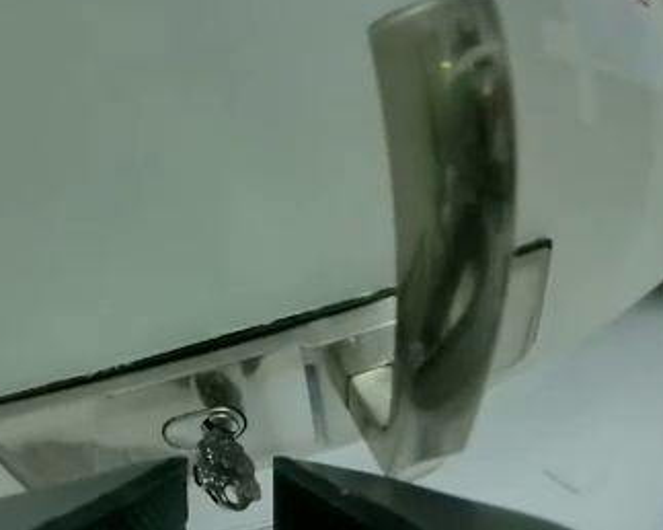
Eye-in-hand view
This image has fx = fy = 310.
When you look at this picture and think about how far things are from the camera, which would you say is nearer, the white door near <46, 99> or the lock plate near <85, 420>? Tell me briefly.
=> Closer: the white door
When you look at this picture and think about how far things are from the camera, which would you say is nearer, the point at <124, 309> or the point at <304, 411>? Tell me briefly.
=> Closer: the point at <124, 309>
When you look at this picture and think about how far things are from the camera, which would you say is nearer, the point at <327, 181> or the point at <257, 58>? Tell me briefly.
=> Closer: the point at <257, 58>
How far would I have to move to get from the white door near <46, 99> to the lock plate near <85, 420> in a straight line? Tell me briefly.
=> It comes to 14cm.
